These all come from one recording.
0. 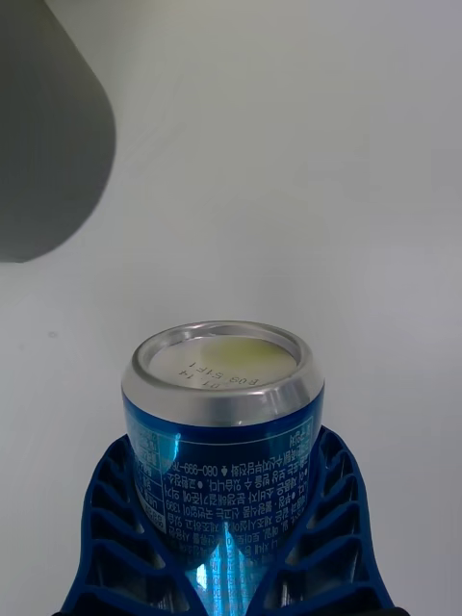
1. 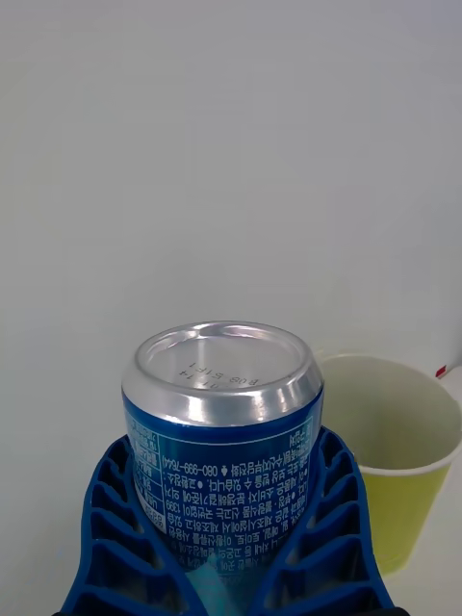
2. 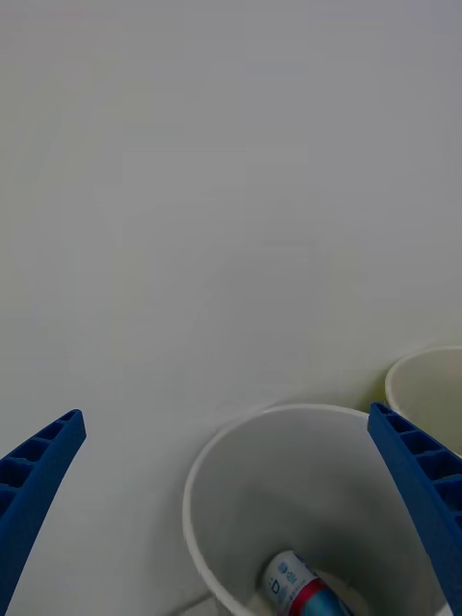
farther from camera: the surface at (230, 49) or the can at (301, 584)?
can at (301, 584)
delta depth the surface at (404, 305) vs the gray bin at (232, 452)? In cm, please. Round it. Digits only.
7
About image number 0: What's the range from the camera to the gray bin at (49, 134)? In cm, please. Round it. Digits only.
19
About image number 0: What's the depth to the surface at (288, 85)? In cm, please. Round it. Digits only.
22
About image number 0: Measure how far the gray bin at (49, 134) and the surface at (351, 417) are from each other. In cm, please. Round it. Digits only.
22
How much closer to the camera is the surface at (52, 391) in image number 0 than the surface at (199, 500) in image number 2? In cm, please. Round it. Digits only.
8
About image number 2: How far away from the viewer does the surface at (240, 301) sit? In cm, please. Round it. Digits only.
32
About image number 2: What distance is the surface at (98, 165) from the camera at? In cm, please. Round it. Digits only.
24
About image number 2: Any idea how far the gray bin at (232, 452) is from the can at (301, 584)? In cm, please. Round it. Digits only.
15
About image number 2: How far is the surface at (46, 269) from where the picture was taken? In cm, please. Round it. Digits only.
25
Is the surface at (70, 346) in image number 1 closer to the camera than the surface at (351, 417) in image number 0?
no
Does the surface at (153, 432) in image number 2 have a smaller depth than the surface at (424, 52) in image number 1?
yes
